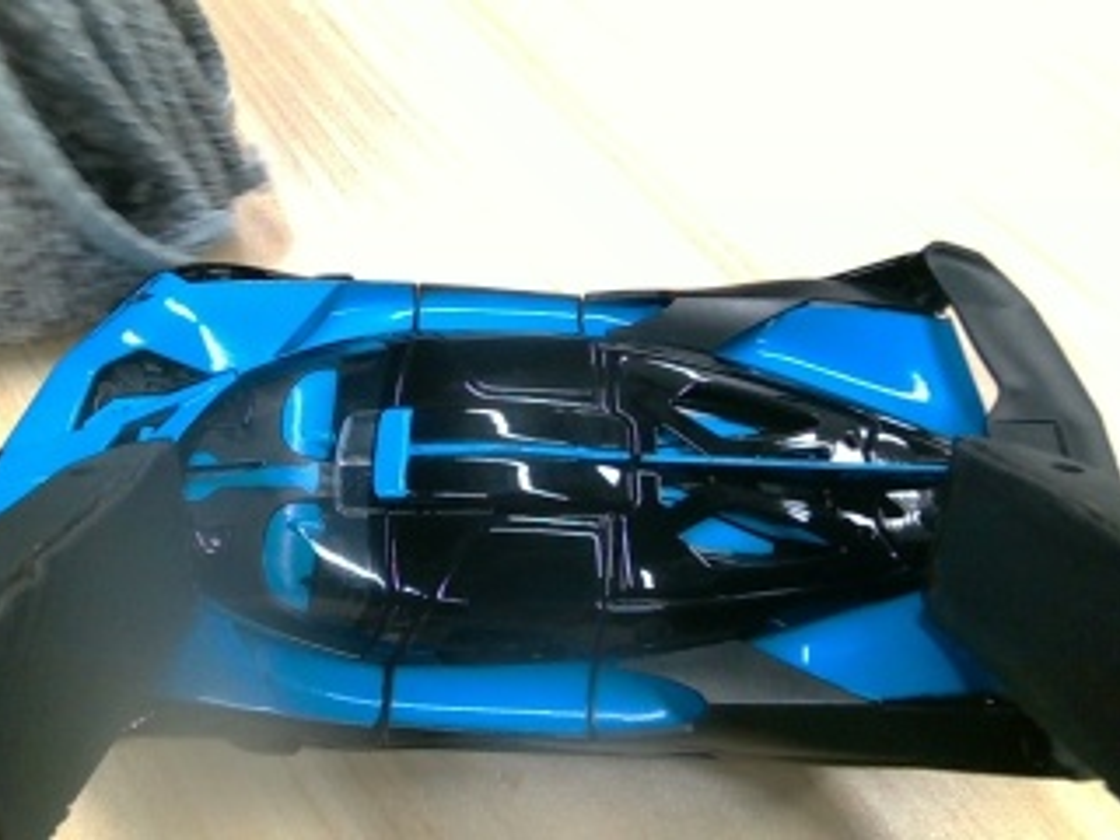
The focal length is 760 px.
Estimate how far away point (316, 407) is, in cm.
9.3
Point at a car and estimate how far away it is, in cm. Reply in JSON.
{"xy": [565, 509], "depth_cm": 9.0}
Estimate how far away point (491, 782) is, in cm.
10.8
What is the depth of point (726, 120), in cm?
16.3
